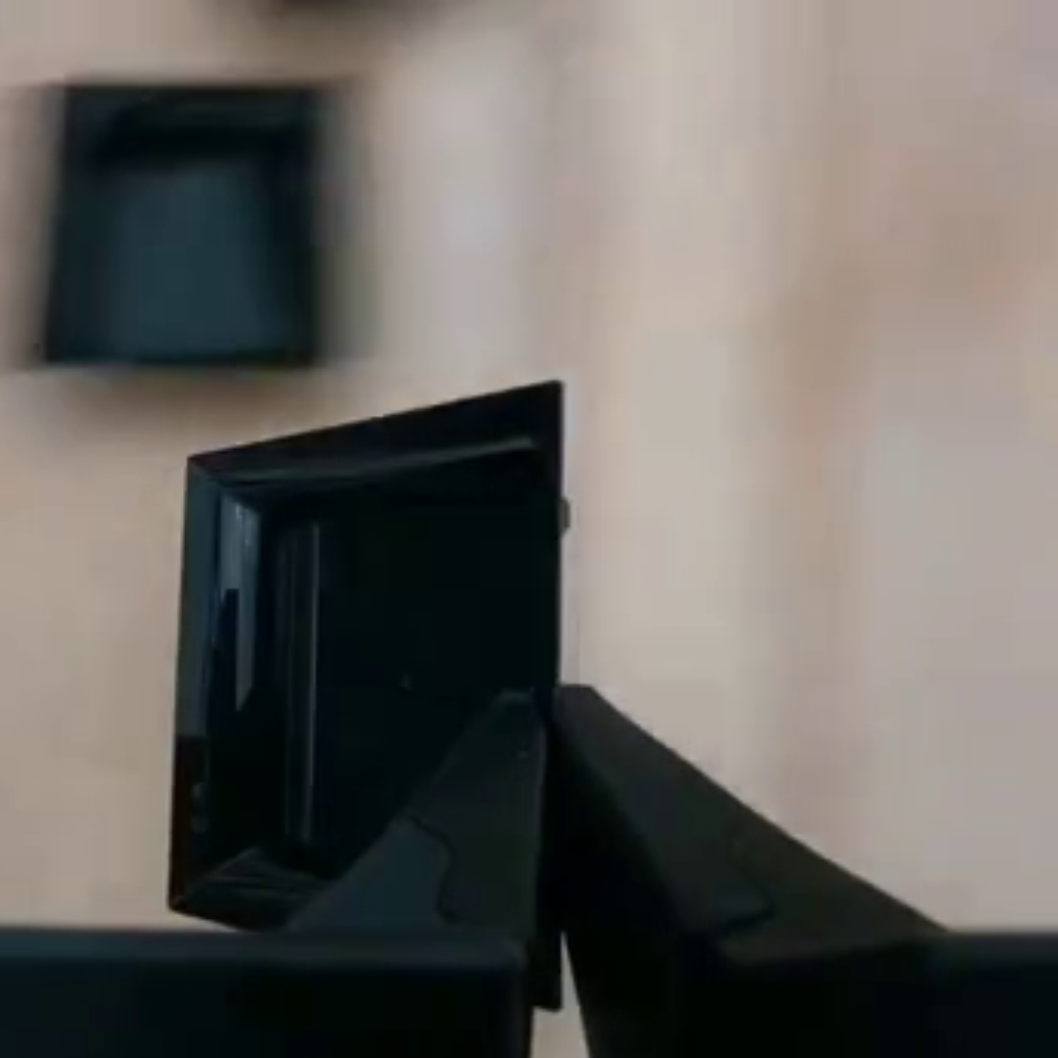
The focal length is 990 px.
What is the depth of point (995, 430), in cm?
19.3
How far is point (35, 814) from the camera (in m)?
0.17
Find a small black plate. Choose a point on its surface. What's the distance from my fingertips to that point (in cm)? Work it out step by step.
Where the fingertips would meet: pixel (532, 727), depth ≈ 10.9 cm
Small black plate: pixel (182, 219), depth ≈ 19.0 cm
Forward = object depth - fingertip depth = 19.0 - 10.9 = 8.1 cm
Right of the fingertips ≈ -5.9 cm
Down from the fingertips ≈ -8.4 cm
Distance = √(forward² + right² + down²) = √(8.1² + (-5.9)² + (-8.4)²) = 13.1 cm
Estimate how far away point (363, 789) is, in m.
0.13
